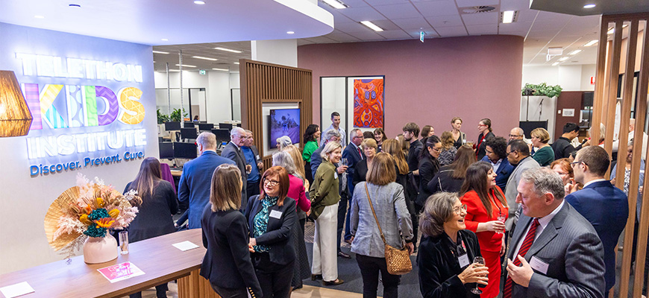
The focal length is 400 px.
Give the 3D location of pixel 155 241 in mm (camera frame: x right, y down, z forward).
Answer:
(-1384, 761, 3297)

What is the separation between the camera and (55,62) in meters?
4.31

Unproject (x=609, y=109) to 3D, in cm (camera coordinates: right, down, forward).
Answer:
(236, -33, 333)

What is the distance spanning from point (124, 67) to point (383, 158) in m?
3.80

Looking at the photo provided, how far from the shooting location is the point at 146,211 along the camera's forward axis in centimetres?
352

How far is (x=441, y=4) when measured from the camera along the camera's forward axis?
588cm

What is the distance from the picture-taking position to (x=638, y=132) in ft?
10.7

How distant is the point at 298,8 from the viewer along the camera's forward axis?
382 cm

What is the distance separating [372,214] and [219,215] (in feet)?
4.19

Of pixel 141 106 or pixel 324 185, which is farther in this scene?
pixel 141 106

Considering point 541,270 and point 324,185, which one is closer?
point 541,270

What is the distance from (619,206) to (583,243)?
3.38 ft

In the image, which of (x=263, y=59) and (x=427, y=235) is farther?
(x=263, y=59)

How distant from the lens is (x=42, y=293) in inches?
93.6

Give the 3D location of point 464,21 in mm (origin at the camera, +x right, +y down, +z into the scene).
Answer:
(2541, -2324, 7309)

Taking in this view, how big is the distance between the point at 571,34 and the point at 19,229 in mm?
10338

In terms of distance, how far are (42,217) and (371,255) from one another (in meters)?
3.55

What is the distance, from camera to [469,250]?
2.25 metres

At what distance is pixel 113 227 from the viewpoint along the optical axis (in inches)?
110

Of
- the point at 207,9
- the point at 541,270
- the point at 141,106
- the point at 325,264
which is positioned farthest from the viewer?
the point at 141,106

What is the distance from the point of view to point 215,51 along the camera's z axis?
1130cm

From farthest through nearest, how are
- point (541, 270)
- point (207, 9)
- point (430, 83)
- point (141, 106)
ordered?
1. point (430, 83)
2. point (141, 106)
3. point (207, 9)
4. point (541, 270)

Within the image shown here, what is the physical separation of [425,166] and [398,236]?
1711 millimetres
